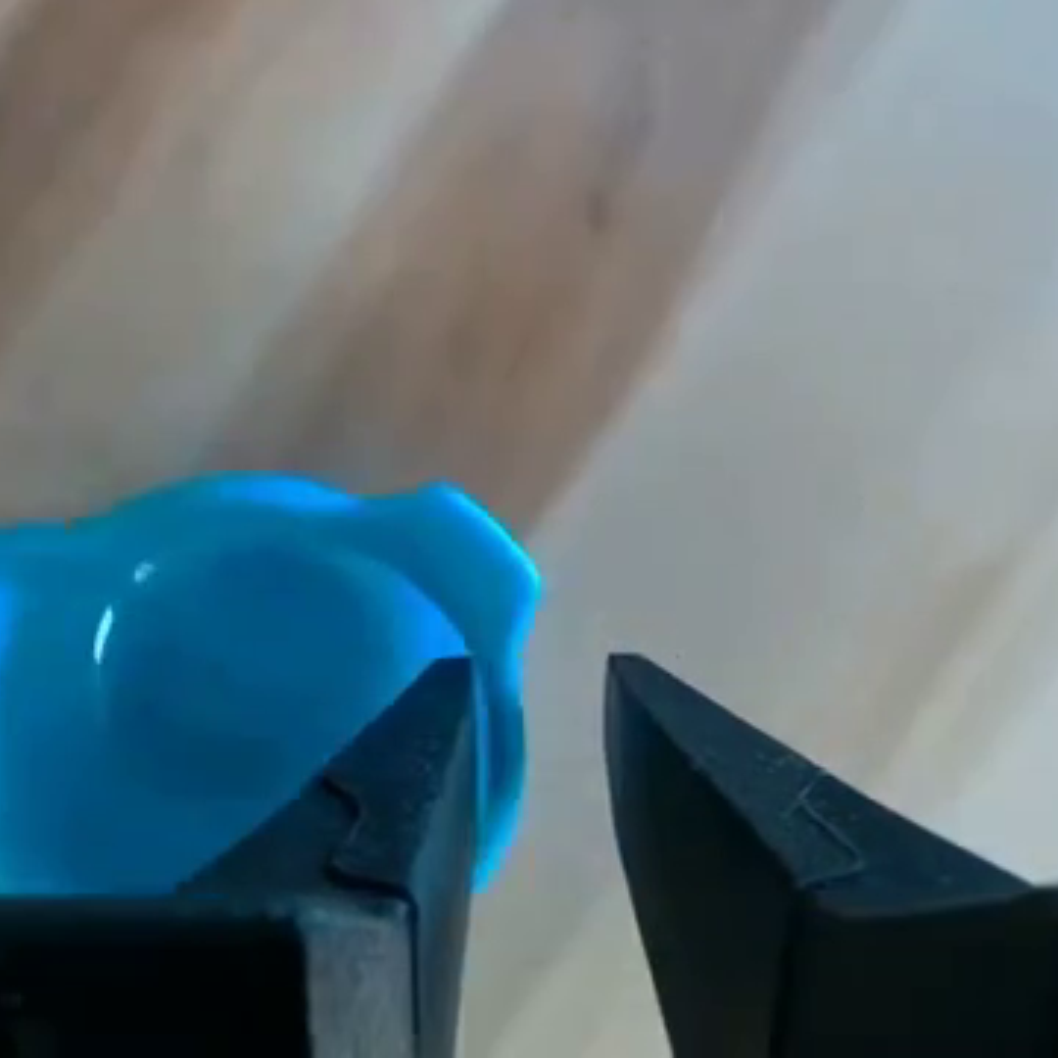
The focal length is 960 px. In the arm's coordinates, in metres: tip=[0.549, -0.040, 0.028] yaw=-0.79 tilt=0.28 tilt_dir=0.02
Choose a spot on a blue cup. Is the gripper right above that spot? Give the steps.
Blue cup: pixel (189, 633)
Spot straight below the gripper: (494, 632)
Offset right in the image ≈ -0.042 m
Offset up in the image ≈ 0.003 m
Image right, in the arm's axes = (cos(yaw), sin(yaw)) = (cos(-0.79), sin(-0.79)) = (0.704, -0.710)
Image up, in the arm's axes = (-sin(yaw), cos(yaw)) = (0.710, 0.704)
Move = offset right × image right + offset up × image up = -0.042 × (0.704, -0.710) + 0.003 × (0.710, 0.704) = (-0.027, 0.032) m
New position = tip + move = (0.549, -0.040) + (-0.027, 0.032) = (0.522, -0.008) m
Distance to move = √((-0.027)² + 0.032²) = 0.042 m
Lined up (within 0.02 m)? 0.042 ≥ 0.02, so no
